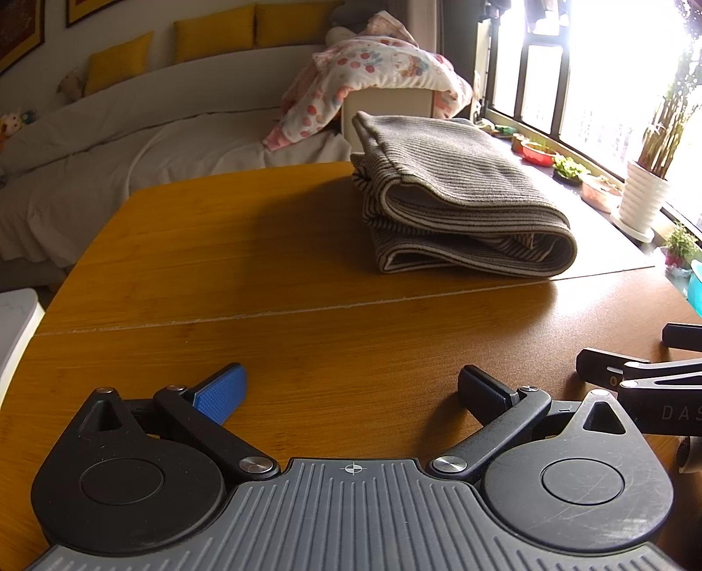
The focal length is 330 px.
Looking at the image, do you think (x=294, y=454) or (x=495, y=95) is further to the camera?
(x=495, y=95)

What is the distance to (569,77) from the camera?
1879 millimetres

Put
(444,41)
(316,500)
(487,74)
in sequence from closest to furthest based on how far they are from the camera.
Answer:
(316,500) < (444,41) < (487,74)

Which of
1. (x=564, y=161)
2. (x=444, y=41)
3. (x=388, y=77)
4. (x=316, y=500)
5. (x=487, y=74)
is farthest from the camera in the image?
(x=487, y=74)

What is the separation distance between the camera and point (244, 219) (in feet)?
0.919

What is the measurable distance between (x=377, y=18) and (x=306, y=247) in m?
0.885

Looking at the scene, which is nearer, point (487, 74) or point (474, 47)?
point (474, 47)

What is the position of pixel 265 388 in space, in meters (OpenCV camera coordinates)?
(-0.042, 0.047, 0.151)

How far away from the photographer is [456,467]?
0.061 m

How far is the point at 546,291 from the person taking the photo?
209 mm

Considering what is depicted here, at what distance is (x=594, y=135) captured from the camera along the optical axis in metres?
1.881

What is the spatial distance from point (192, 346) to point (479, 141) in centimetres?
28.6

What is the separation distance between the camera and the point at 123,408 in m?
0.073

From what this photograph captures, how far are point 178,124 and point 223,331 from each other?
112.3cm

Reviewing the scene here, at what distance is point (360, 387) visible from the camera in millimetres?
153

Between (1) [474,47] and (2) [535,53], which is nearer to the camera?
(1) [474,47]

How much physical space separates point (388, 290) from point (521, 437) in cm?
14.1

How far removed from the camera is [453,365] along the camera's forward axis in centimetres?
16.2

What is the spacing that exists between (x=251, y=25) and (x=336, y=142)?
96.5 centimetres

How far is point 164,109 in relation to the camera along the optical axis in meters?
1.130

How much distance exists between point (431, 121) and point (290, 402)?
0.268 metres

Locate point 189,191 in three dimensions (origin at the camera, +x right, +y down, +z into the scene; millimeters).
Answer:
(-190, -117, 340)

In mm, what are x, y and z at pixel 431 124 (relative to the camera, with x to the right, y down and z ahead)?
(74, -154, 271)
